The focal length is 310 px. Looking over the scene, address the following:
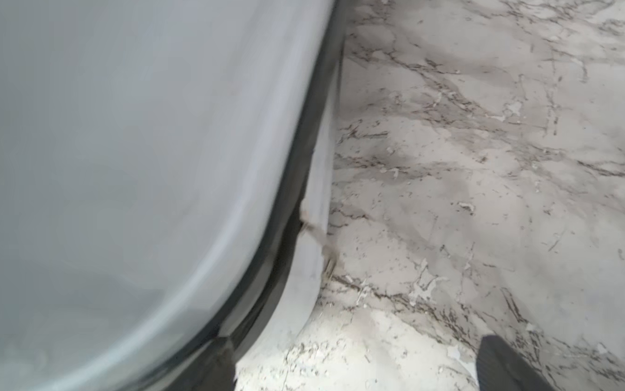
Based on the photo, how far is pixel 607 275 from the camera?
182 millimetres

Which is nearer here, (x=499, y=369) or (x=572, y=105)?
(x=499, y=369)

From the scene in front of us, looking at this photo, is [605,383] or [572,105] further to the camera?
[572,105]

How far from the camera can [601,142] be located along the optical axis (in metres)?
0.21

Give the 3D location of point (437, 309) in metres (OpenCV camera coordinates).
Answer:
(0.085, 0.072, 0.207)

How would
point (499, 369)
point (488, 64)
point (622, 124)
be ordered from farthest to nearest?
point (488, 64), point (622, 124), point (499, 369)

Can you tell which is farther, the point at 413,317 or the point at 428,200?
the point at 428,200

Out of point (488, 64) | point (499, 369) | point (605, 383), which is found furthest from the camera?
point (488, 64)

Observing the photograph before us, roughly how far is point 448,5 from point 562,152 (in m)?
0.18

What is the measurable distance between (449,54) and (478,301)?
20.3 centimetres

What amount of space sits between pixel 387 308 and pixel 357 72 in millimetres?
201

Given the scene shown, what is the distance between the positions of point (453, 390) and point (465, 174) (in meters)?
0.14

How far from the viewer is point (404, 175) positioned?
0.25 meters

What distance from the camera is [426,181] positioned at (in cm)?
24.0

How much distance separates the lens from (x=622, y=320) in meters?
0.17

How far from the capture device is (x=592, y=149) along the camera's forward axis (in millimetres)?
209

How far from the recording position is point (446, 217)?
225 millimetres

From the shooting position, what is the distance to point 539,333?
18.5cm

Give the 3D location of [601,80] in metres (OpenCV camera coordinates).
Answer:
(0.233, -0.086, 0.223)

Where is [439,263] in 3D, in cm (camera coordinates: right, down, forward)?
(9.2, 4.5, 21.6)

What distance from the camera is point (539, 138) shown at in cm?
22.3

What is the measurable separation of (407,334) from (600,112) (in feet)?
0.71

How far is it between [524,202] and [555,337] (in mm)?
83
